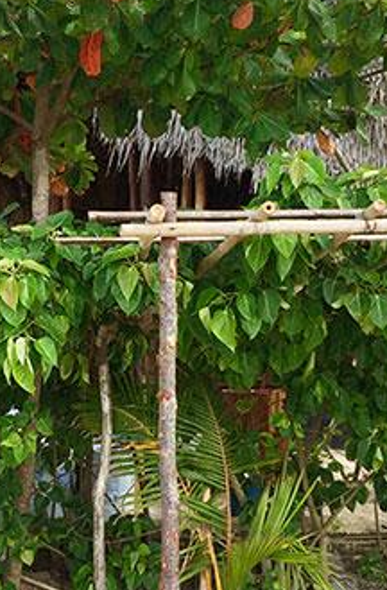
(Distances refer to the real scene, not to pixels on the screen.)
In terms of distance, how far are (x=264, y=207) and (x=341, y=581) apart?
2.58 meters

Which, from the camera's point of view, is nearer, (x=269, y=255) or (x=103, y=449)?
(x=269, y=255)

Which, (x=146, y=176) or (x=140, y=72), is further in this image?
(x=146, y=176)

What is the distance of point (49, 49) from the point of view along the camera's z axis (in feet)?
11.4

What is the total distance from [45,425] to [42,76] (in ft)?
4.31

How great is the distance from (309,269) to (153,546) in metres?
1.45

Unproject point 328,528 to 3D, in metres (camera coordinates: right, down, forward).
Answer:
(0.60, 1.05, 4.24)

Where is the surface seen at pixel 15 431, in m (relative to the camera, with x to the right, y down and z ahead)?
(-0.64, 0.49, 3.32)

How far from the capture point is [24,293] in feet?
8.82

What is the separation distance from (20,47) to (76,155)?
2.94ft

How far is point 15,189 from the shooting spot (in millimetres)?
6793

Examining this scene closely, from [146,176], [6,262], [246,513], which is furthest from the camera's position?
[146,176]

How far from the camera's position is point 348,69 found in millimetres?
3555

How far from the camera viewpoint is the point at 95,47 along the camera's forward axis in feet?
10.6

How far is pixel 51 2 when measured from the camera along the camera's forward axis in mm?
3260

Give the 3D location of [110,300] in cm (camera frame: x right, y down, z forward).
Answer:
(-29, 2, 322)

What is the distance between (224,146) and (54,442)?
2787 millimetres

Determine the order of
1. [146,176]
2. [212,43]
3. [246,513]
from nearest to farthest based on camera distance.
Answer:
[212,43] → [246,513] → [146,176]

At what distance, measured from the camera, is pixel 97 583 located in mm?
3617

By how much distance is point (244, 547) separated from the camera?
3.61m

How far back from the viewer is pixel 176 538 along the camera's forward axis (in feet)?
8.42

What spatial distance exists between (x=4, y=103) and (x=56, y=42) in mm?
472

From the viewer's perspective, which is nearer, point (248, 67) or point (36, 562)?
point (248, 67)
